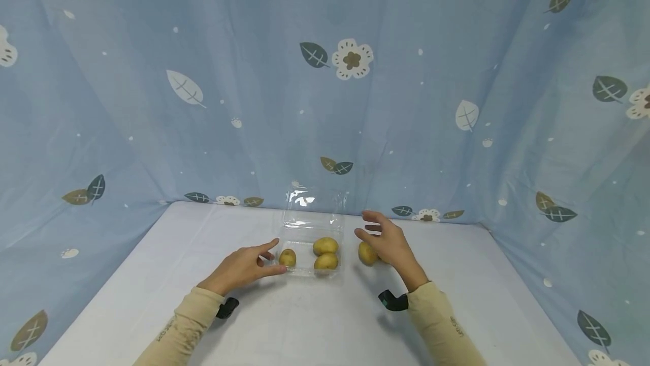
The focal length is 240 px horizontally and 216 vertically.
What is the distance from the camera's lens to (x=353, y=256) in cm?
61.3

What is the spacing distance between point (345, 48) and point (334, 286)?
22.35 inches

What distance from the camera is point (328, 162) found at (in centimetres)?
62.5

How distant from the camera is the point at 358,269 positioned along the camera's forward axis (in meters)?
0.594

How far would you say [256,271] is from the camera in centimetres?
46.6

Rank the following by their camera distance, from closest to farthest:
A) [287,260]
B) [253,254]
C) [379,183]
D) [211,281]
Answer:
[211,281], [253,254], [287,260], [379,183]

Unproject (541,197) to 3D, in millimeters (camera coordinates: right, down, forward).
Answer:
(525, 40, 575)

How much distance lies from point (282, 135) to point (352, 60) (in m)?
0.235

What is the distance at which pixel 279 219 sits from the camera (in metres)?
0.696

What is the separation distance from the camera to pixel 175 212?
677 millimetres

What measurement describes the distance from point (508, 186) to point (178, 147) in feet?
2.898

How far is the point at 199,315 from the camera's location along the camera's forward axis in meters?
0.374

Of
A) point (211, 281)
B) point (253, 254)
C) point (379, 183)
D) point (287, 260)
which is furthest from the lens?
point (379, 183)

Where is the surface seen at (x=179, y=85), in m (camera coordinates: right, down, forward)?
(-0.306, -0.223, 0.486)

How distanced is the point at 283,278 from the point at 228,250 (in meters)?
0.167

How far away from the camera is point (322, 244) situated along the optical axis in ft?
1.979

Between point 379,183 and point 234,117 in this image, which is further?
point 379,183

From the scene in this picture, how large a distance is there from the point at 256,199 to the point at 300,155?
21.9cm

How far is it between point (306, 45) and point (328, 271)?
1.735ft

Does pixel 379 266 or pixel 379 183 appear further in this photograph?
pixel 379 183

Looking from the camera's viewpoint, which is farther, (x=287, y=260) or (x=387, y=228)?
(x=287, y=260)

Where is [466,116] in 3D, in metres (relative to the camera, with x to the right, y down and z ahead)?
(0.315, -0.166, 0.531)

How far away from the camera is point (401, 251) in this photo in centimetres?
43.8
